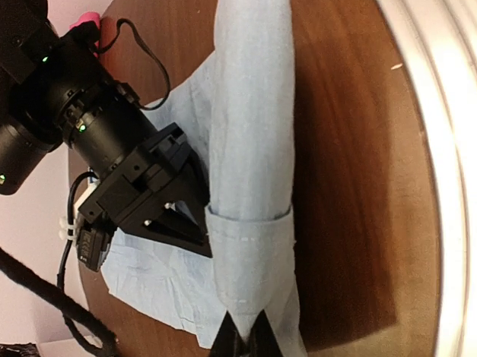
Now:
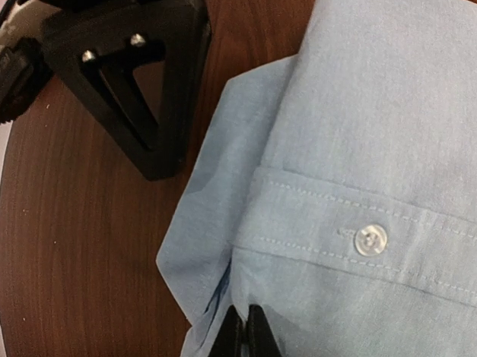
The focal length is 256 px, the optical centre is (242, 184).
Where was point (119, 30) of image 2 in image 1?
moved
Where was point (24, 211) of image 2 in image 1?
hidden
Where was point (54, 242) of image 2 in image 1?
hidden
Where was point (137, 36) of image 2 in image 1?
moved
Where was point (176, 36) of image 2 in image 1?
moved
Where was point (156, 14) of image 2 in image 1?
moved
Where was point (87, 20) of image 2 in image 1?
moved
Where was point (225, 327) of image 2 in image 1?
on the gripper
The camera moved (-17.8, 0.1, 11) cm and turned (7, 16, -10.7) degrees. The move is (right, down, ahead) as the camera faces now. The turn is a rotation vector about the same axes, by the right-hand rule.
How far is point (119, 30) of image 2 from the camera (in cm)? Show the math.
Same point in image 1: it moved, so can't triangulate
Depth ≈ 7.2 cm
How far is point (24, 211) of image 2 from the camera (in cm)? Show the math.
Same point in image 1: hidden, so can't triangulate
Depth ≈ 23.8 cm
